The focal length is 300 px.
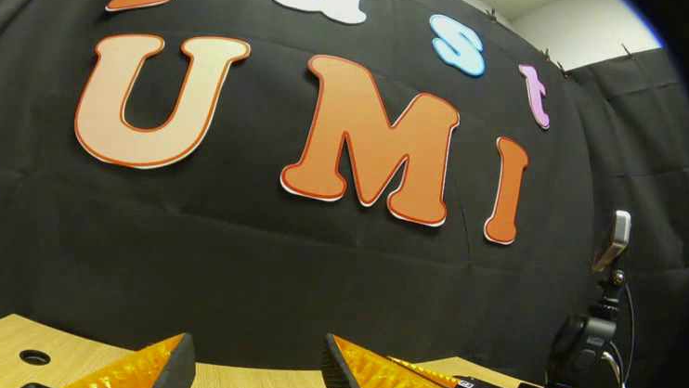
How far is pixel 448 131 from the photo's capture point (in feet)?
2.310

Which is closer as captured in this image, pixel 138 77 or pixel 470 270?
pixel 138 77

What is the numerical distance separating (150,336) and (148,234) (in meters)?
0.239

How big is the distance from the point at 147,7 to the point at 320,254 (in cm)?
75.9

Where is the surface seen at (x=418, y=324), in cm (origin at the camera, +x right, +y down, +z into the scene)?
(20.3, 35.5, 66.1)

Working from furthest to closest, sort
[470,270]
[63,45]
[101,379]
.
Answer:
[470,270] → [63,45] → [101,379]

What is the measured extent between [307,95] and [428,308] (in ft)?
2.038

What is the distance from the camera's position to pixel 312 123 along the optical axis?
0.567 meters

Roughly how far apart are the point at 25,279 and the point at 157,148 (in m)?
0.436

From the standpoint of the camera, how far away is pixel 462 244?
717 millimetres

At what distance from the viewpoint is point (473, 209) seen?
2.411 feet

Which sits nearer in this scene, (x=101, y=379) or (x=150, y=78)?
(x=101, y=379)

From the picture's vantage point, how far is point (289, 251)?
538 mm

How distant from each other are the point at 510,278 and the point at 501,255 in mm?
116

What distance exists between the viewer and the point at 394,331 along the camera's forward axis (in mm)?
632

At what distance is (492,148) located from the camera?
797mm

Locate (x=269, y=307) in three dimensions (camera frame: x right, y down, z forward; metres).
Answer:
(-0.136, 0.249, 0.519)

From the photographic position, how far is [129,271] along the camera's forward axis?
415 mm

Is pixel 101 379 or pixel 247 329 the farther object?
pixel 247 329

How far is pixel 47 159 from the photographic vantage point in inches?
13.90

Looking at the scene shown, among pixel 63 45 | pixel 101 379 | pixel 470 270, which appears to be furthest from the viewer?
pixel 470 270

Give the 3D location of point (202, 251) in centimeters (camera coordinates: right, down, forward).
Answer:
(-24.9, 11.5, 47.4)

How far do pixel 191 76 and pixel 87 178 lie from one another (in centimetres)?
30.4
